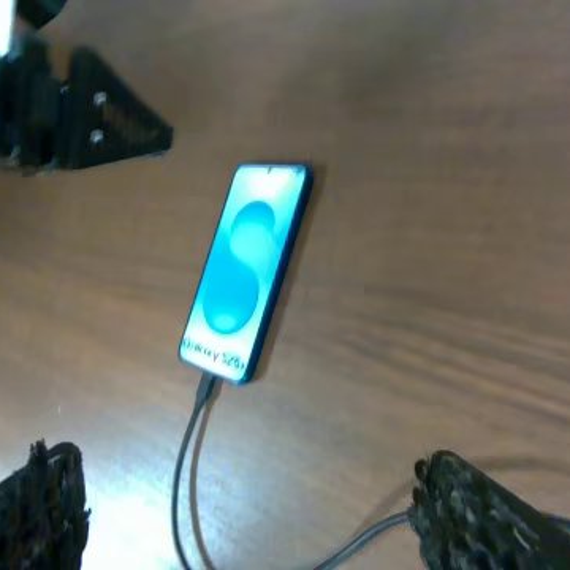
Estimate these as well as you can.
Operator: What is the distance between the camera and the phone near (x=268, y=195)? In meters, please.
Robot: 0.38 meters
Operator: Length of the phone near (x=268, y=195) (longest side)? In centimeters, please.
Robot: 16 centimeters
